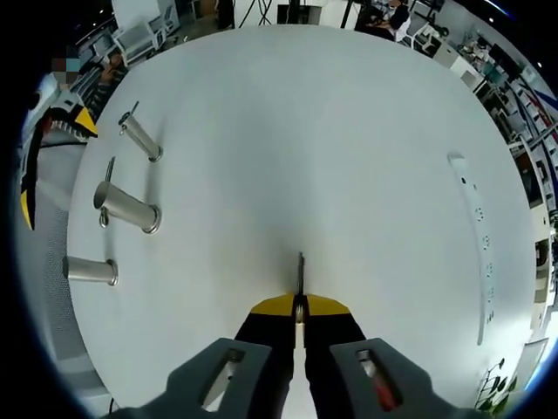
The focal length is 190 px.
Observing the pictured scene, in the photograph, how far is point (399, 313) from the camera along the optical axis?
0.417ft

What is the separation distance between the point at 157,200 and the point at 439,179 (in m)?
0.313

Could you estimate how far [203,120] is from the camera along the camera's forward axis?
16.9 centimetres

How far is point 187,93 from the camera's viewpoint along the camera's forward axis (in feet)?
0.600

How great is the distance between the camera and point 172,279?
12.3cm

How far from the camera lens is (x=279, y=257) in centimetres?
13.6

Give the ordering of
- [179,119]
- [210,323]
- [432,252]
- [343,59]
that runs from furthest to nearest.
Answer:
[343,59] → [179,119] → [432,252] → [210,323]

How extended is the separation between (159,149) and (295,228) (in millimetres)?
167

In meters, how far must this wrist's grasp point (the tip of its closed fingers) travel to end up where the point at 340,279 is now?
0.037

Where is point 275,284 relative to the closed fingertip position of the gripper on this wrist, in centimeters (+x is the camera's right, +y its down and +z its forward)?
(-1.5, -0.9, 0.4)

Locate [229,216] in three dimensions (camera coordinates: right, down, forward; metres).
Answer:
(-0.049, 0.002, 0.142)

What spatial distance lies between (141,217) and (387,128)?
0.865ft

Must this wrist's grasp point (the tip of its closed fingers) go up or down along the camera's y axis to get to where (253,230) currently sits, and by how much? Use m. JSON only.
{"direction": "up", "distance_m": 0.049}

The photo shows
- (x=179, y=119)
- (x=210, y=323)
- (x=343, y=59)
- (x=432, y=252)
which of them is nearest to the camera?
(x=210, y=323)

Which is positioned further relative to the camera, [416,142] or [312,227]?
[416,142]

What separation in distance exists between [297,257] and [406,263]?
0.101 metres

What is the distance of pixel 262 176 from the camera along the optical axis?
153 millimetres

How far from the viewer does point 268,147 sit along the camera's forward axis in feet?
0.530

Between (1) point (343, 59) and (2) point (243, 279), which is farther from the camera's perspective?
(1) point (343, 59)

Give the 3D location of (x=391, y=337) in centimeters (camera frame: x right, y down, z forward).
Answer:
(9.1, 11.2, 12.0)

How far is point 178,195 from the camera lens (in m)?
0.143

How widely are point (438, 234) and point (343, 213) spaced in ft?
0.384

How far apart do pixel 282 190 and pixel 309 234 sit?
42 mm

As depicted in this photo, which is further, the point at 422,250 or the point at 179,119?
the point at 179,119

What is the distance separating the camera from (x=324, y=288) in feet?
0.430

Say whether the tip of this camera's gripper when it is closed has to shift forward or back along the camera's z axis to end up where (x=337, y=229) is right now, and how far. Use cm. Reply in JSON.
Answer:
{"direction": "forward", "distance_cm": 1.9}

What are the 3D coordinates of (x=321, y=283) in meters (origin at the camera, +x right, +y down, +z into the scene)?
(0.023, 0.053, 0.132)
